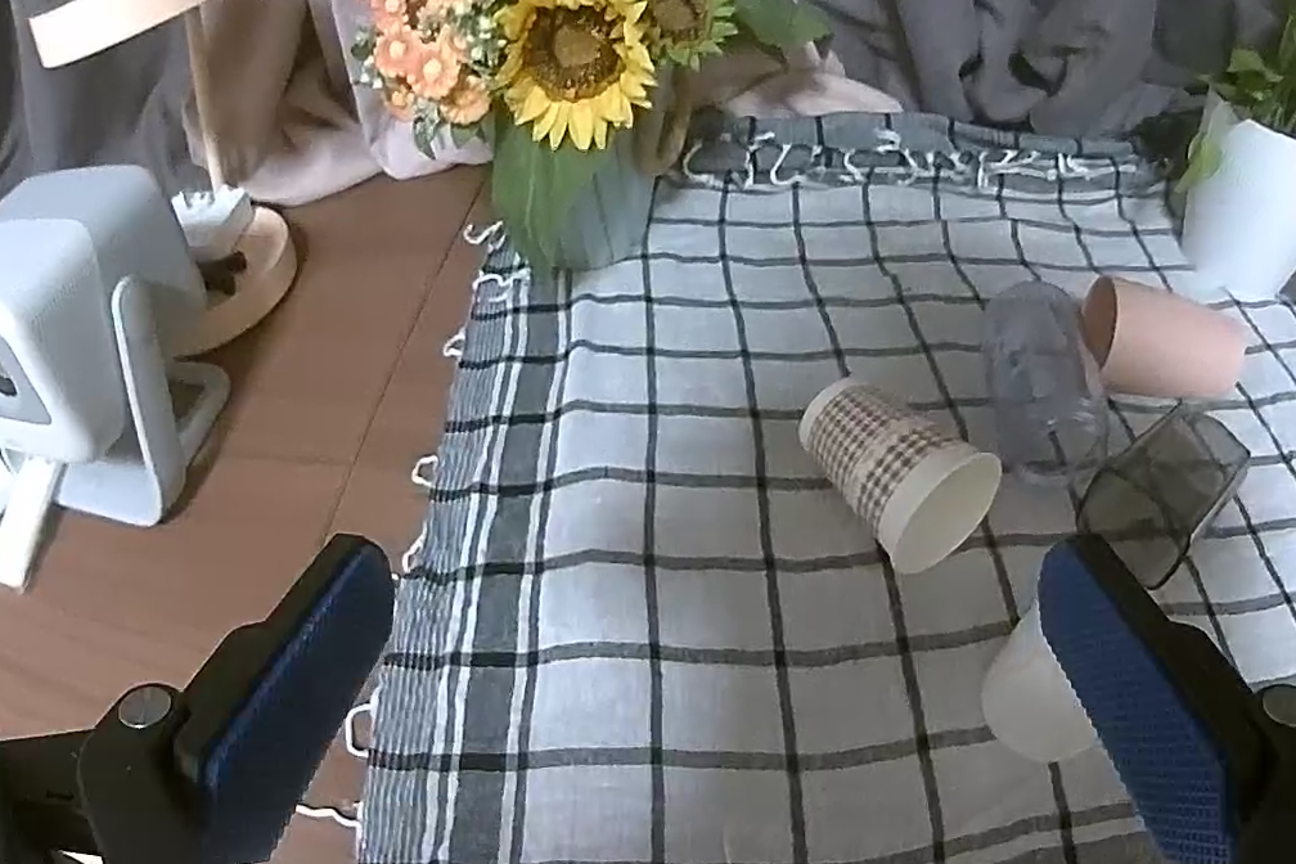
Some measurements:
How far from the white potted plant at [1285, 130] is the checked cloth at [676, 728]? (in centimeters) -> 57.1
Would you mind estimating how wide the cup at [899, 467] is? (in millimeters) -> 60
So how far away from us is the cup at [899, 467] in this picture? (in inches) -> 14.2
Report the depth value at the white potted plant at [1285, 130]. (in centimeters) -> 47.1
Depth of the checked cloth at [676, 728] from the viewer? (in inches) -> 12.5
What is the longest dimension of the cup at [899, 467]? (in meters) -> 0.106
